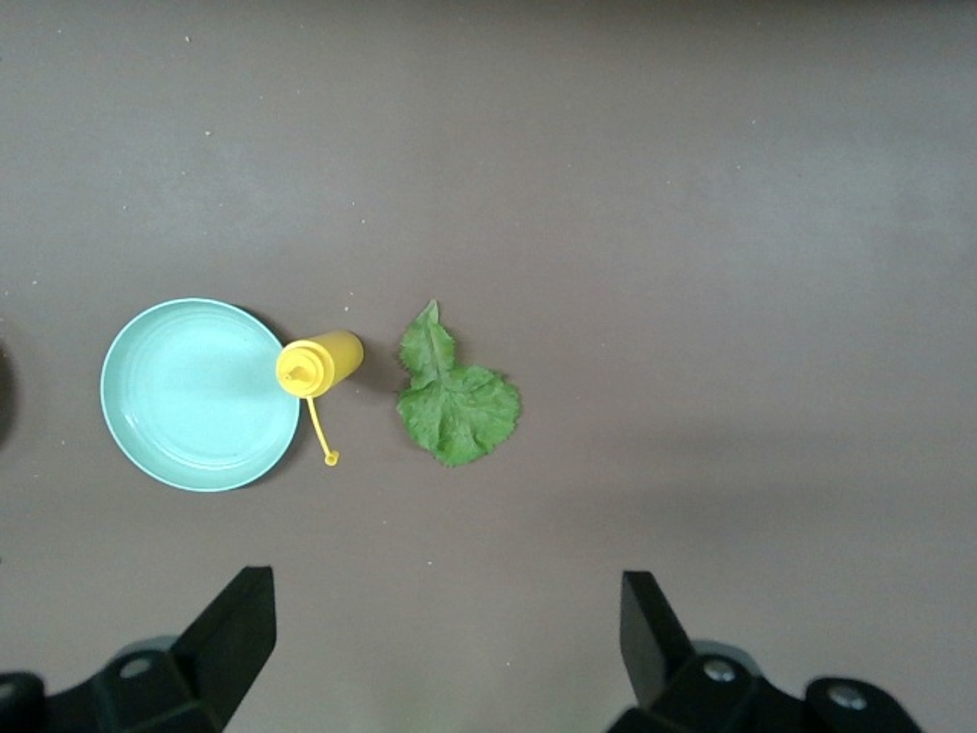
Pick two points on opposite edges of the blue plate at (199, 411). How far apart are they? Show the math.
Actual size ≈ 19.8 cm
Edges: (168, 303), (227, 489)
Apparent size = √((227 − 168)² + (489 − 303)²) = 195 px
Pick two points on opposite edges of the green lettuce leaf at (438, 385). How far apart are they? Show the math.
Actual size ≈ 14.4 cm
Edges: (401, 345), (494, 446)
Apparent size = √((494 − 401)² + (446 − 345)²) = 137 px
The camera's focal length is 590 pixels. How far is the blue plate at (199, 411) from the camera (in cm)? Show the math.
Distance = focal length × actual size ÷ apparent size = 590 × 19.8 ÷ 195 = 59.9 cm
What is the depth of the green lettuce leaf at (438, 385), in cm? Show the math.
Distance = focal length × actual size ÷ apparent size = 590 × 14.4 ÷ 137 = 62.0 cm
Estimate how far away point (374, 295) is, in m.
0.607
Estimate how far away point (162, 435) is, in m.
0.612
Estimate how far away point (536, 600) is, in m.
0.662
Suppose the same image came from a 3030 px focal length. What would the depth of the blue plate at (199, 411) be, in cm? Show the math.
Distance = focal length × actual size ÷ apparent size = 3030 × 19.8 ÷ 195 = 307.7 cm
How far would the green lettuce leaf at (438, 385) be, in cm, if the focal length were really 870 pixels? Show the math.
Distance = focal length × actual size ÷ apparent size = 870 × 14.4 ÷ 137 = 91.4 cm
